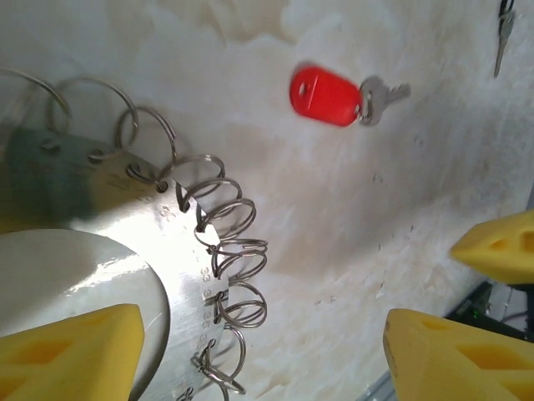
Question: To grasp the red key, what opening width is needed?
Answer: 2.2 centimetres.

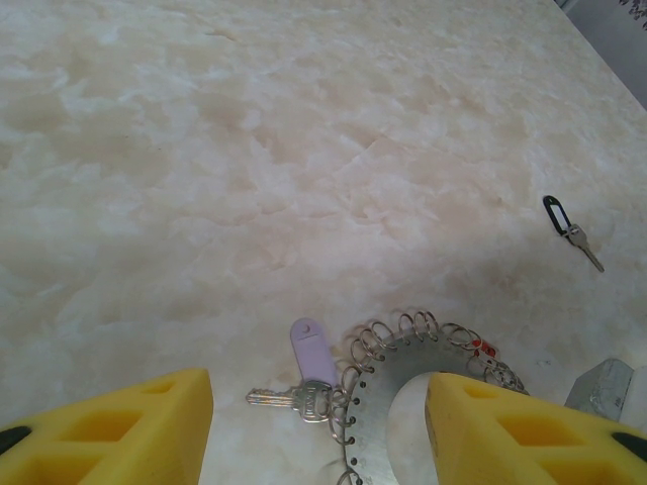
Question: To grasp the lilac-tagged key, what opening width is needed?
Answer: 2.2 centimetres.

